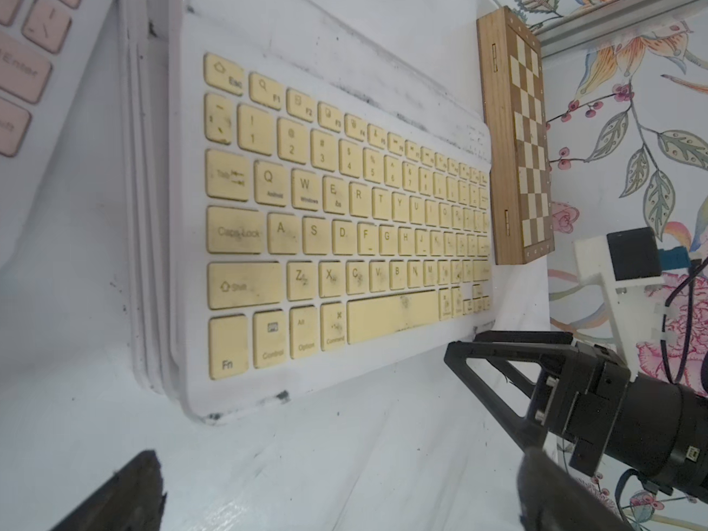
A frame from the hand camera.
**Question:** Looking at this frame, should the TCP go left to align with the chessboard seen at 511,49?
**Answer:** No

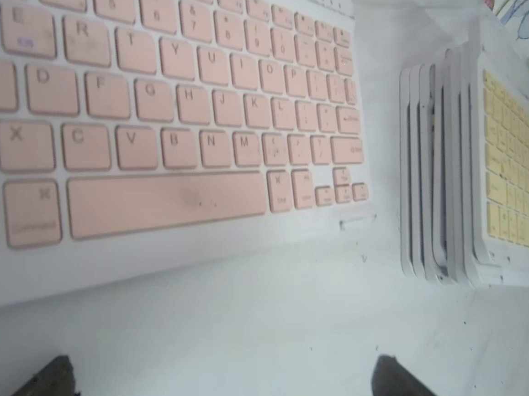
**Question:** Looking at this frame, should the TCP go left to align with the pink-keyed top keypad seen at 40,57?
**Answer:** Yes

